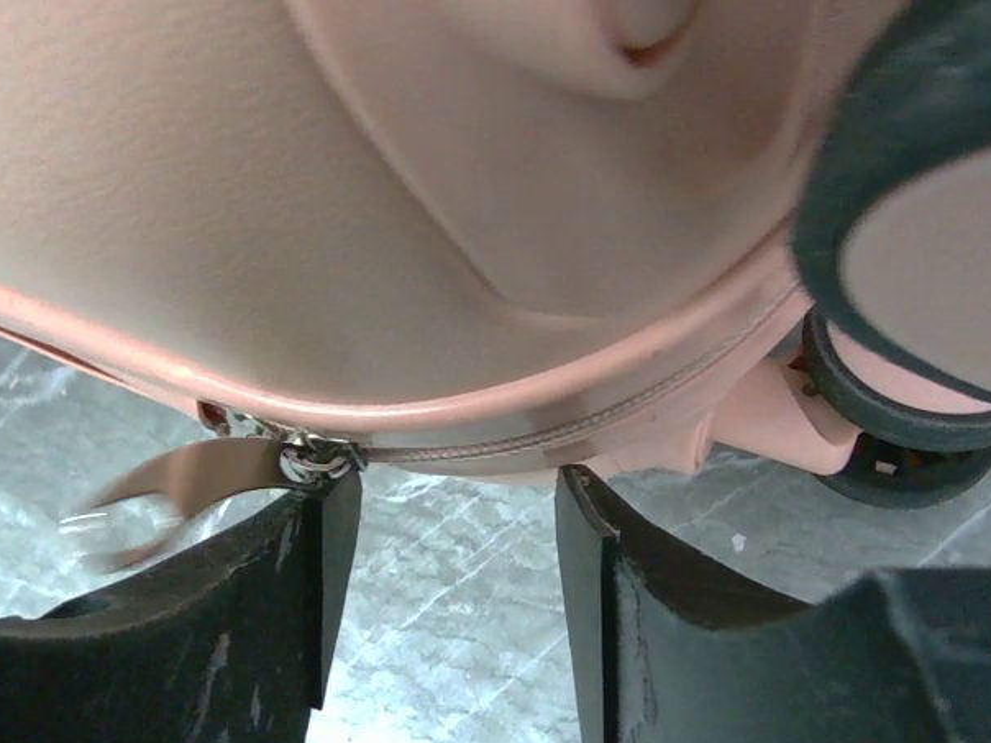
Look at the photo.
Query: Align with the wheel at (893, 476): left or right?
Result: I'm going with right.
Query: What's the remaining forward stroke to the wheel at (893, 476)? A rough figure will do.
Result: 19mm more.
